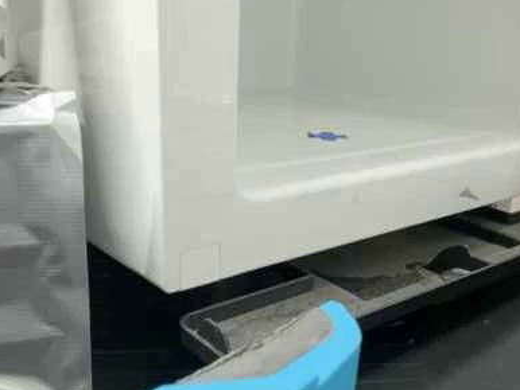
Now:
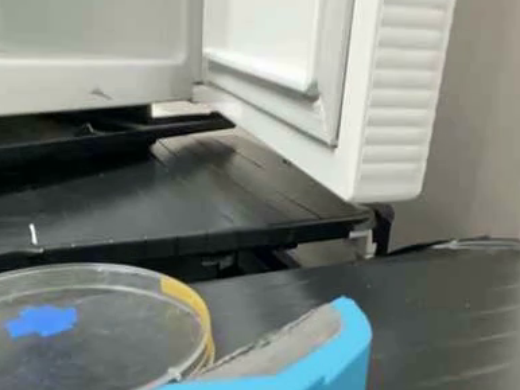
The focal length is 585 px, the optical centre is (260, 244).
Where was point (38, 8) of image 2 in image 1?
[348, 63]
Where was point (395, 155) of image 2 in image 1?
out of view
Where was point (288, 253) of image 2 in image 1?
out of view
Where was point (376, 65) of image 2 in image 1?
out of view
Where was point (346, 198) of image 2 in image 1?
out of view
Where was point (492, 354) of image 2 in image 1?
out of view
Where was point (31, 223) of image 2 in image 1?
out of view
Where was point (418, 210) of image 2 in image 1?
out of view
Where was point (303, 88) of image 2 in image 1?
out of view
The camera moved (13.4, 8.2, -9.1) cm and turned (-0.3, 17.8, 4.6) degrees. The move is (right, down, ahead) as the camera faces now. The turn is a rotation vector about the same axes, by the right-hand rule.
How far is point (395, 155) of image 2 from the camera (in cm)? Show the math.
In image 1: out of view, so can't triangulate
Depth ~ 25.2 cm
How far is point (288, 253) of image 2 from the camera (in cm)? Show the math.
In image 1: out of view, so can't triangulate
Depth ~ 34.4 cm
